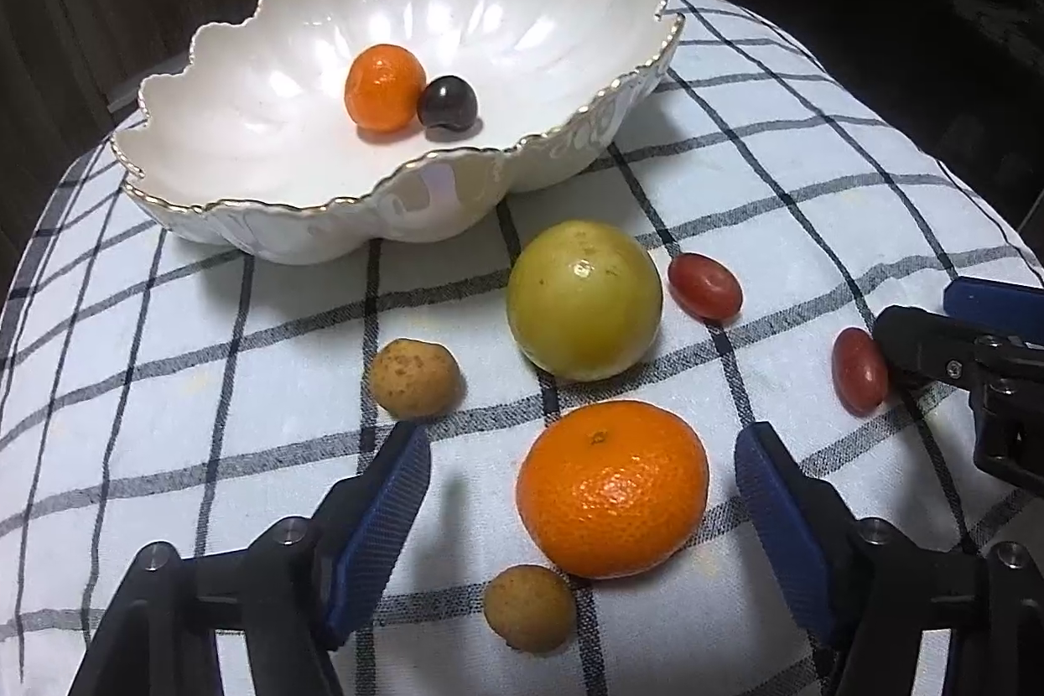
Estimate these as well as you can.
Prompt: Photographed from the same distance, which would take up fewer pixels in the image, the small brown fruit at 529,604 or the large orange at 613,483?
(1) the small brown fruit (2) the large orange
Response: 1

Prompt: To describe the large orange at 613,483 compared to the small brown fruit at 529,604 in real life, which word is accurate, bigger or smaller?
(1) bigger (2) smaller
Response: 1

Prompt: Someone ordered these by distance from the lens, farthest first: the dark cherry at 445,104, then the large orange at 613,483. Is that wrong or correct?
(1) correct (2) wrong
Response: 1

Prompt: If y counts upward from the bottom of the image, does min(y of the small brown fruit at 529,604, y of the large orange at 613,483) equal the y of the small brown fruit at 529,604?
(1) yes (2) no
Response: 1

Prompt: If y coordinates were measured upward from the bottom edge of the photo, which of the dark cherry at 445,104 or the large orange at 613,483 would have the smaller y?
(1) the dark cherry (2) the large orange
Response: 2

